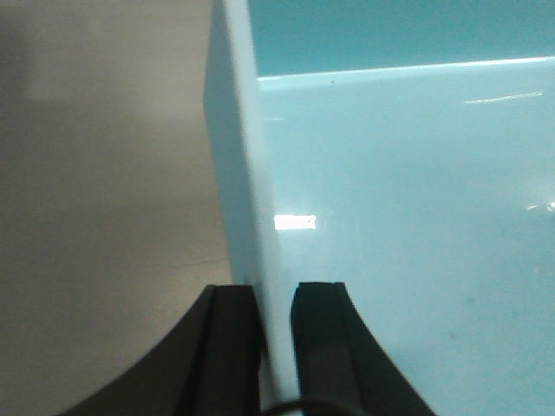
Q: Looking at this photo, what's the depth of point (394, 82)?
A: 21.3 cm.
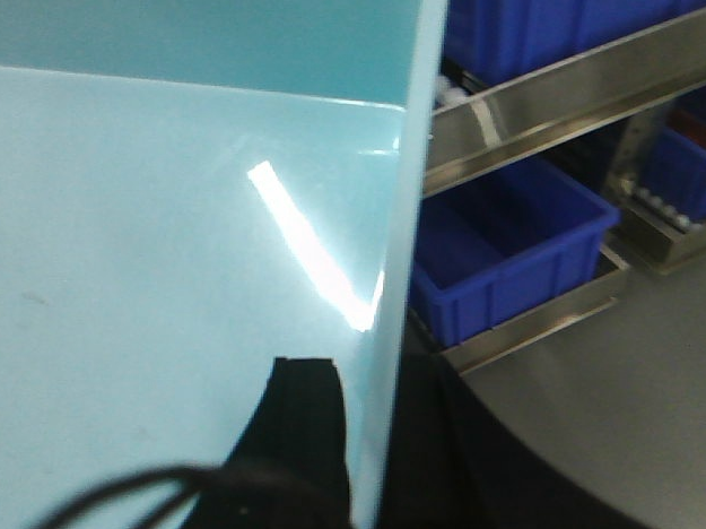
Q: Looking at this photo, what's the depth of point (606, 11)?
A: 56.2 cm.
